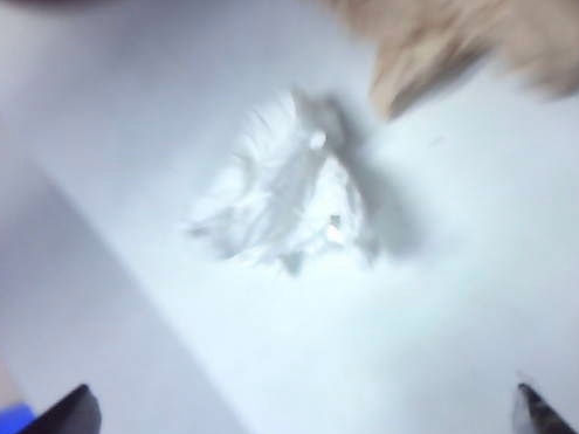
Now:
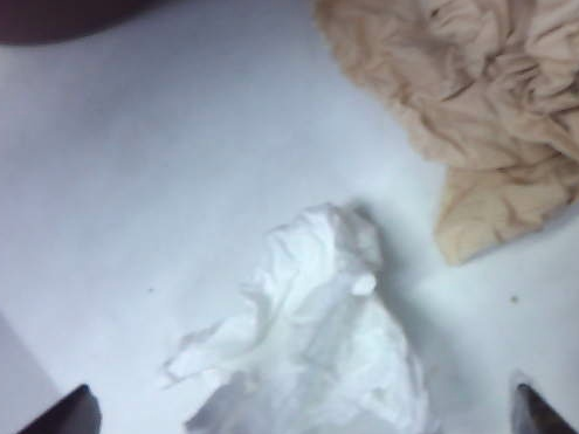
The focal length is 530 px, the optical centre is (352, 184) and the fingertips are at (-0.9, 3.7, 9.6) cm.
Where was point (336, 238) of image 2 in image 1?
[297, 106]
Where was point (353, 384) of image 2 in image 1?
[314, 214]
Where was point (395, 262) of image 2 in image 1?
[356, 138]
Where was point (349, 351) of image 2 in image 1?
[312, 193]
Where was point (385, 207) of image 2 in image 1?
[345, 97]
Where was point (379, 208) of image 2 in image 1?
[341, 99]
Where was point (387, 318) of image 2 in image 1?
[337, 165]
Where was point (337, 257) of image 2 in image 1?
[297, 120]
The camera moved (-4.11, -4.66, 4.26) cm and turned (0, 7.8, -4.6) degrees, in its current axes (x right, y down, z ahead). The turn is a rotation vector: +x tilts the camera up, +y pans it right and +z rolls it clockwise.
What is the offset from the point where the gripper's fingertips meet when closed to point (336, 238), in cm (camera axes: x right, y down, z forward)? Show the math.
Match in image 1: (297, 106)
Lens distortion: small
With the camera's turn undone = (297, 106) rotated by (0, -7.8, 4.6) degrees = (229, 97)
Parallax in y = 97 - 238 = -141 px
Pixels from centre = 97 - 184 = -87 px
Depth = (focal length × move down - pixels from centre × move ahead) / parallax = (530 × (-4.66) - (-87) × 4.26) / (-141) = (-2469.8 - (-370.62)) / (-141) = -2099.18 / (-141) = 14.9 cm
Right of the camera = (x - centre x) × depth / focal length = (336 - 352) × 14.9 / 530 = -0.4 cm
Down from the camera = (y - centre y) × depth / focal length = (238 - 184) × 14.9 / 530 = 1.5 cm
Offset = (right, down, depth) - fingertips = (-0.4, 1.5, 14.9) - (-0.9, 3.7, 9.6) = (0.5, -2.2, 5.3) cm
Would the fingertips close on that exact spot? no
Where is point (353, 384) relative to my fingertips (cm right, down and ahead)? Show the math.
Match in image 1: (314, 214)
Lens distortion: small
With the camera's turn undone = (314, 214) rotated by (0, -7.8, 4.6) degrees = (238, 208)
Parallax in y = 208 - 384 = -176 px
Pixels from centre = 208 - 184 = 24 px
Depth = (focal length × move down - pixels from centre × move ahead) / parallax = (530 × (-4.66) - 24 × 4.26) / (-176) = (-2469.8 - 102.24) / (-176) = -2572.04 / (-176) = 14.6 cm
Right of the camera = (x - centre x) × depth / focal length = (353 - 352) × 14.6 / 530 = 0.0 cm
Down from the camera = (y - centre y) × depth / focal length = (384 - 184) × 14.6 / 530 = 5.5 cm
Offset = (right, down, depth) - fingertips = (0.0, 5.5, 14.6) - (-0.9, 3.7, 9.6) = (0.9, 1.8, 5.0) cm
Would the fingertips close on that exact spot? no
